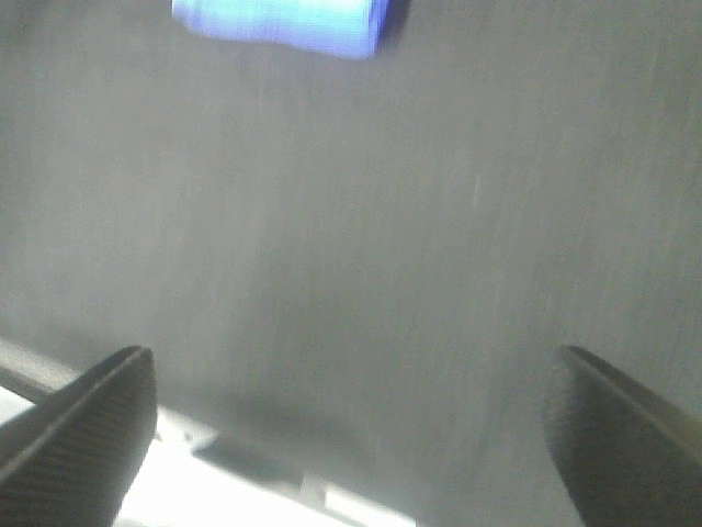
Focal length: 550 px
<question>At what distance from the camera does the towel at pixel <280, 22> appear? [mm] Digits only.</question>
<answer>440</answer>
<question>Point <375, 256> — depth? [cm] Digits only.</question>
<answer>41.4</answer>
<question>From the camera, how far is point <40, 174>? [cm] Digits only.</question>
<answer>49.6</answer>
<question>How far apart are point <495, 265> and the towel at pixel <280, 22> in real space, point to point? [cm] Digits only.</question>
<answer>25.4</answer>
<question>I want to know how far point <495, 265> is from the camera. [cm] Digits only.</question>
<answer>39.3</answer>
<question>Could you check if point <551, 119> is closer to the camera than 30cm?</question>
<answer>No.</answer>
